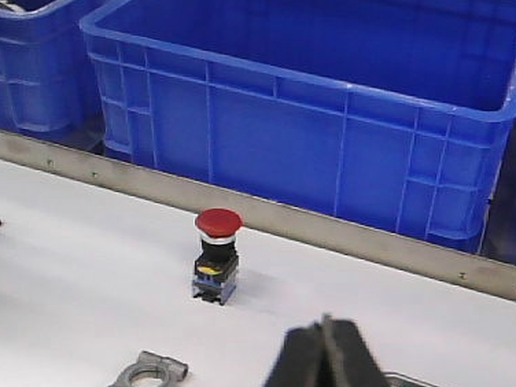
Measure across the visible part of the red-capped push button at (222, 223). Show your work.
Physical size: about 3.8 cm
Edge pixels: (195, 223), (242, 223)
Apparent size = 242 - 195 = 47 px
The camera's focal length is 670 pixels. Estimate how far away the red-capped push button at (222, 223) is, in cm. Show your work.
Distance = focal length * physical size / apparent size = 670 * 3.8 / 47 = 54.2 cm
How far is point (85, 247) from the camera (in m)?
0.639
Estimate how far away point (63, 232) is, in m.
0.659
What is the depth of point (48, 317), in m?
0.548
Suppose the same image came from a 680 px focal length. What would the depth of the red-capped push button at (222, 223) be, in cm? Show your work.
Distance = focal length * physical size / apparent size = 680 * 3.8 / 47 = 55.0 cm
